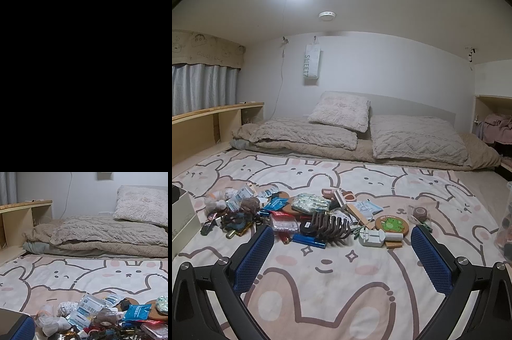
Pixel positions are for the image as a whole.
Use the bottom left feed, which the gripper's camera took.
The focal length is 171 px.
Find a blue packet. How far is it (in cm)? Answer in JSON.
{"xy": [136, 312], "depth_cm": 41.8}
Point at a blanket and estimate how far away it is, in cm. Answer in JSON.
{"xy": [148, 232], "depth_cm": 92.1}
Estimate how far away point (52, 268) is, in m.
0.75
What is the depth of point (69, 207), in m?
1.28
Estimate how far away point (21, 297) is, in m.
0.53
